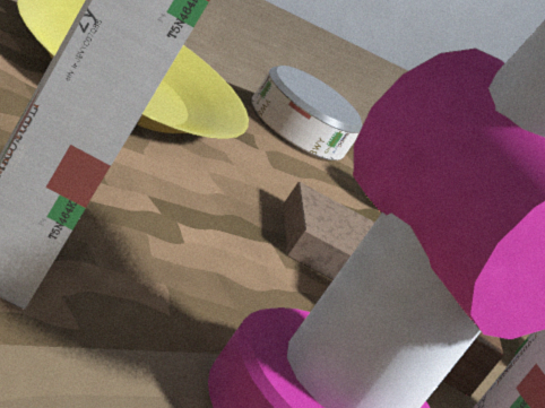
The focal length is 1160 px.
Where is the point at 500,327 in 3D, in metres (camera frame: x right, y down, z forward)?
(0.093, 0.050, 0.474)

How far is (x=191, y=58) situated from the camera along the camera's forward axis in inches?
33.41

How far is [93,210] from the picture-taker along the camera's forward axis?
61.5 cm

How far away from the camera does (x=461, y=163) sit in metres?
0.457

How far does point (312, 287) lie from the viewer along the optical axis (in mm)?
688

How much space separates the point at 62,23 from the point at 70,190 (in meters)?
0.339

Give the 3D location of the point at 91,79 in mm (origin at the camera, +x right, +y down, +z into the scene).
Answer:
(-72, -49, 460)

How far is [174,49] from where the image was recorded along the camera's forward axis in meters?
0.455

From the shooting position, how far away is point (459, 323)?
48.5 centimetres

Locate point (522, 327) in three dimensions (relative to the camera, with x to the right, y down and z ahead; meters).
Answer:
(0.104, 0.051, 0.483)

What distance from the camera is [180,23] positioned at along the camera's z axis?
451mm

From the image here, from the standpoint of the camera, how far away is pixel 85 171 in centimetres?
47.7

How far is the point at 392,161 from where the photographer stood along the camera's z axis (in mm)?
483
